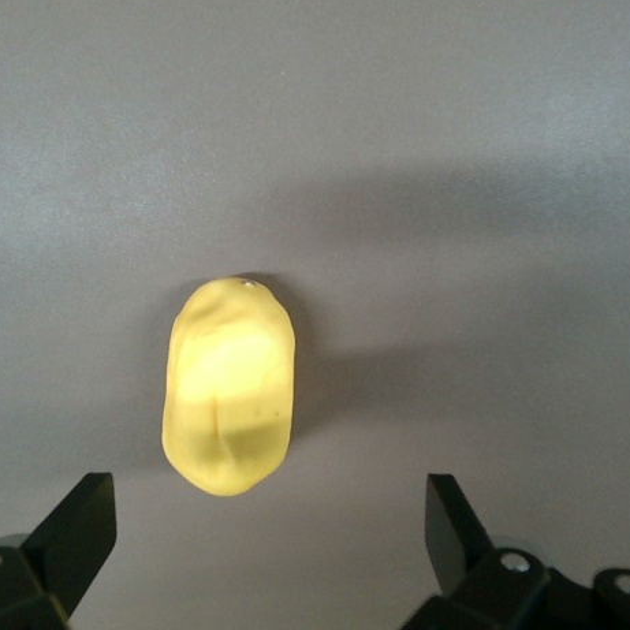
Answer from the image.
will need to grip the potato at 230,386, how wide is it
0.050 meters
